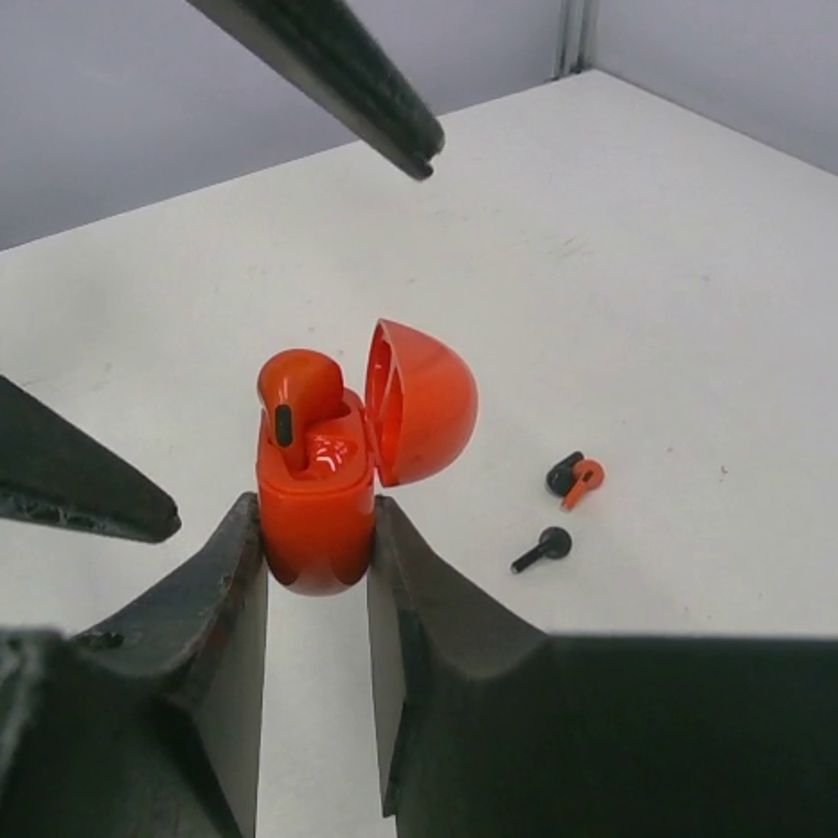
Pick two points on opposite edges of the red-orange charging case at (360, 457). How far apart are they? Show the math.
True size ~ 3.4 cm
Edges: (258, 457), (455, 457)
Size in pixels = 455 - 258 = 197 px
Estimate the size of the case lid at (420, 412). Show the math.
True size ~ 2.6 cm
Edges: (420, 331), (420, 479)
Size in pixels = 479 - 331 = 148 px
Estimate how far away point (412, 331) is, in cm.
12.5
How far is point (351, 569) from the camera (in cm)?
12.1
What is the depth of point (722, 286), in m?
0.469
